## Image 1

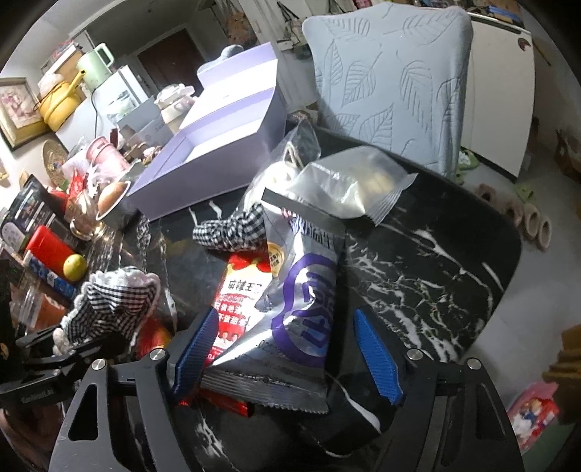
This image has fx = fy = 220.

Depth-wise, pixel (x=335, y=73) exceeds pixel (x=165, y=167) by 84 mm.
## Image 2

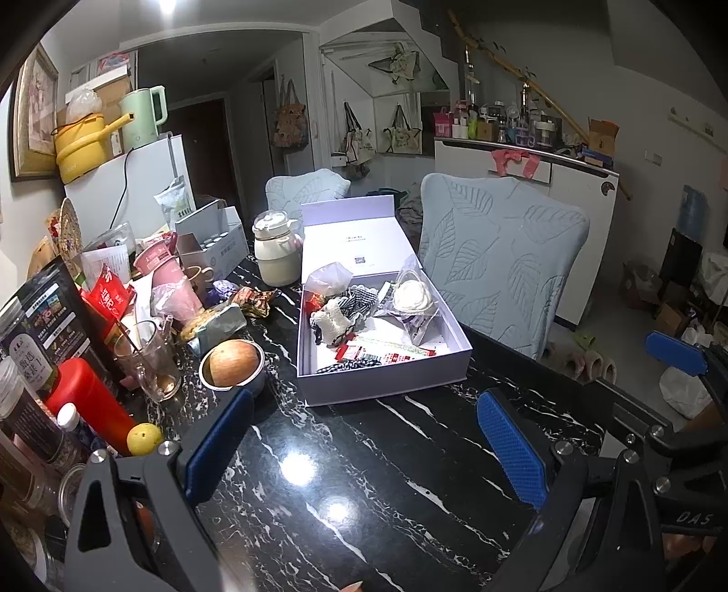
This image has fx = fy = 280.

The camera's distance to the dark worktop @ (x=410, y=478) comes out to 259 mm.
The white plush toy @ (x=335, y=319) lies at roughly 423 mm from the camera.
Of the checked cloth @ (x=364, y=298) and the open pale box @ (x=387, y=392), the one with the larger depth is the checked cloth.
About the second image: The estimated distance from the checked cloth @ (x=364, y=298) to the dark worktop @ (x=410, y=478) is 302 mm.
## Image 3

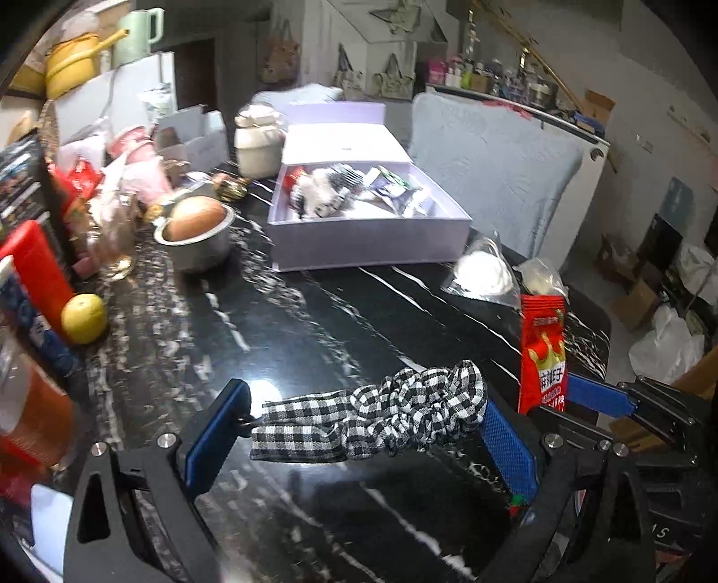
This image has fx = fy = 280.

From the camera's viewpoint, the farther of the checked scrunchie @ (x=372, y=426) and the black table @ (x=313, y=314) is the black table.
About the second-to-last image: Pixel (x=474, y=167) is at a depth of 1449 mm.
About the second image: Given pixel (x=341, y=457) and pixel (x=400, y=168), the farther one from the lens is pixel (x=400, y=168).
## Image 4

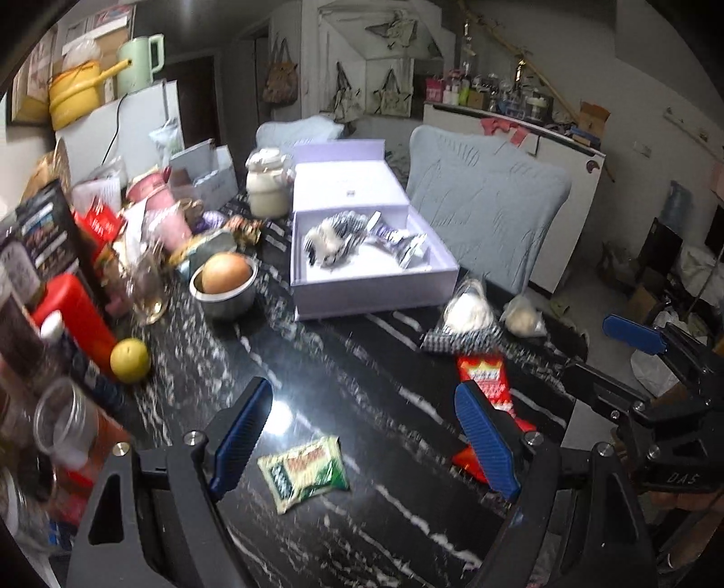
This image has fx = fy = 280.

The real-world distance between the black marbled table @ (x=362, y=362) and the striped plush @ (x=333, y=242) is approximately 204 mm.
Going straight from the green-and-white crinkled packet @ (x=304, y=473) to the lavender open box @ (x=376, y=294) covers 230 mm.
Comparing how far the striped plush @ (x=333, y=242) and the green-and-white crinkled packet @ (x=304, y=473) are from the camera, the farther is the striped plush.
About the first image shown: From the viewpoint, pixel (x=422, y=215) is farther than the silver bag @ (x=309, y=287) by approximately 49 mm.
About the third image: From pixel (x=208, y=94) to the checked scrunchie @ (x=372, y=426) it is 4165 mm.
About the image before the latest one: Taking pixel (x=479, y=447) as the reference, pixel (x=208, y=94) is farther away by 2284 mm.
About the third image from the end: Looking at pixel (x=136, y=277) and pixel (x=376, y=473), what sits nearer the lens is pixel (x=376, y=473).
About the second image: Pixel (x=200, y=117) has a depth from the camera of 2576 mm.
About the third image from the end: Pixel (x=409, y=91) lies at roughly 2052 mm from the camera.
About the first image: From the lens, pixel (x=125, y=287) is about 120 mm away.
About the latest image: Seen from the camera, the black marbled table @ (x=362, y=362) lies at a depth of 314 mm.
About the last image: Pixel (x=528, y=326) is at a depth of 298 mm.
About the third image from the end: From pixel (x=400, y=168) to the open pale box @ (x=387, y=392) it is 2311 mm.
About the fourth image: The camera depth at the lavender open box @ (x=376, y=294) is 358 mm.
